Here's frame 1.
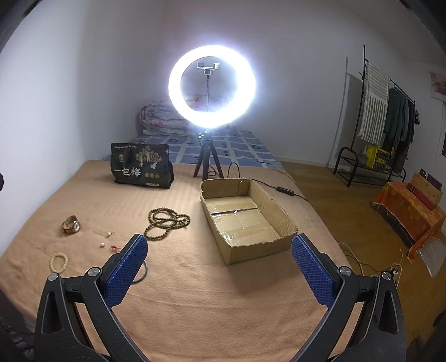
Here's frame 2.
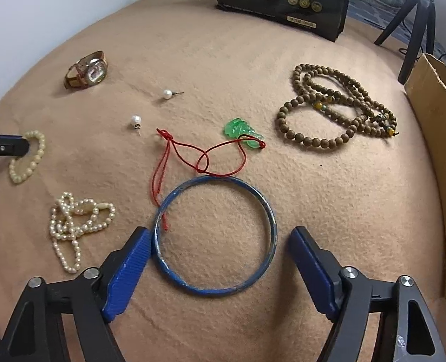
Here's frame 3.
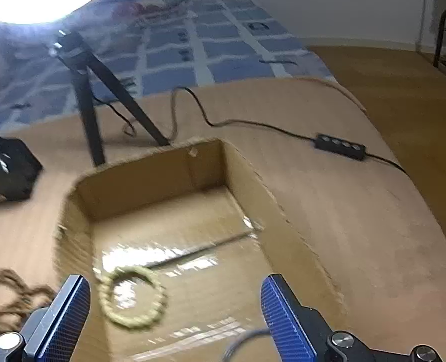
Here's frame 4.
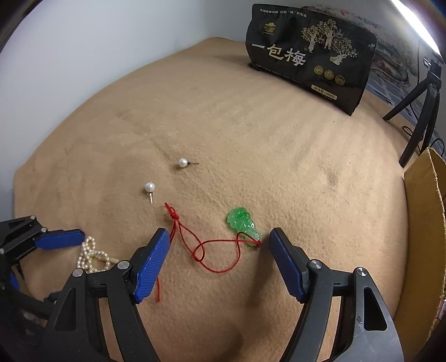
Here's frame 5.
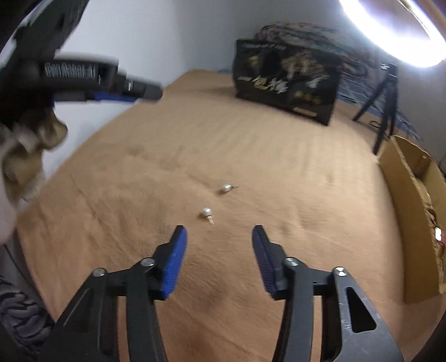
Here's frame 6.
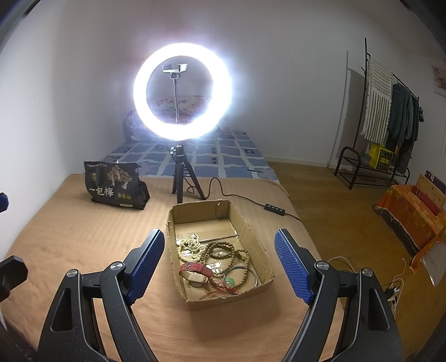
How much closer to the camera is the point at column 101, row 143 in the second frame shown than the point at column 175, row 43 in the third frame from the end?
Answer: 0.219 m.
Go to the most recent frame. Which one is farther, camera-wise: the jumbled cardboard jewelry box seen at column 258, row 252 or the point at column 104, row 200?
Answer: The point at column 104, row 200.
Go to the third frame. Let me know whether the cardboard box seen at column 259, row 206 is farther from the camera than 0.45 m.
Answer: Nope.
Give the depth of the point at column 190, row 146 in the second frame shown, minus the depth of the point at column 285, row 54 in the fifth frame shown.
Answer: -0.100 m.
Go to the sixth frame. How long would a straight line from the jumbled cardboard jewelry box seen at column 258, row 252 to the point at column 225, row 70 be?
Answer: Approx. 0.407 m.
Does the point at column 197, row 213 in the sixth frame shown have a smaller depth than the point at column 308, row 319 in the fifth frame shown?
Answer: Nope.
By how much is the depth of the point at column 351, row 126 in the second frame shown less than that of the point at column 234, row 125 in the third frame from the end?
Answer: 0.042 m.
